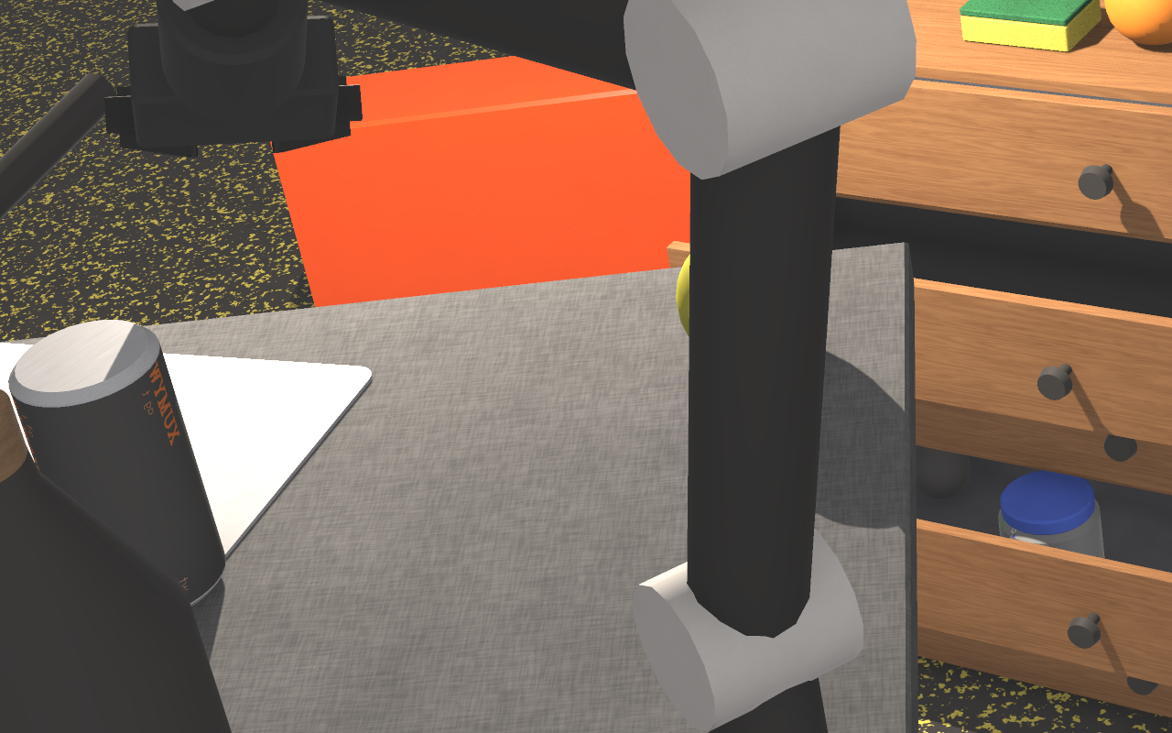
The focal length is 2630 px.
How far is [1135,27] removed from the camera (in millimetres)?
2072

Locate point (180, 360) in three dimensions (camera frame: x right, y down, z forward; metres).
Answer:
(-0.209, -0.003, 1.360)

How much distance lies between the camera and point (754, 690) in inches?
33.46

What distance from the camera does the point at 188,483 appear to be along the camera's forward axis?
45.06 inches

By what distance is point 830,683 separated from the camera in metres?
1.04

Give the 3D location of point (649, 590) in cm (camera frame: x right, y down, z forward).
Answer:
(2.1, 7.3, 85.7)

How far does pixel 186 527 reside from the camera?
3.762 feet

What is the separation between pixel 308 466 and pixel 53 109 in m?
0.26

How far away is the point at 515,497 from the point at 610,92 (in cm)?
149.6

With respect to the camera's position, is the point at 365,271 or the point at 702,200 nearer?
the point at 702,200

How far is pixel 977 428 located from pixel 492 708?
51.05 inches

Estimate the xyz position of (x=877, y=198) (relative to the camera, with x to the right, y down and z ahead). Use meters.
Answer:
(0.247, -0.142, 2.229)

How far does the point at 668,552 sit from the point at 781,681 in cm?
28.4

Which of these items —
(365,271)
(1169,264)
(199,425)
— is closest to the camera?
(199,425)

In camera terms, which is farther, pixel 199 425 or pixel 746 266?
pixel 199 425

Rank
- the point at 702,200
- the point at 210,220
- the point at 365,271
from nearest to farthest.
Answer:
the point at 702,200, the point at 365,271, the point at 210,220

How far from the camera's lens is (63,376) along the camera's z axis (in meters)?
1.11

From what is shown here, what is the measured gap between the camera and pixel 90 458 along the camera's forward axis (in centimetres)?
111.2

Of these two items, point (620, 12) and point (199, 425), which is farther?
point (199, 425)

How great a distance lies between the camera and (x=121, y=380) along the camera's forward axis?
1103mm

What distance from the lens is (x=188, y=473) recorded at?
1.15m

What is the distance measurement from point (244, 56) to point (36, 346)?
174mm

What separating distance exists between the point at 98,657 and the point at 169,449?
41.9 cm
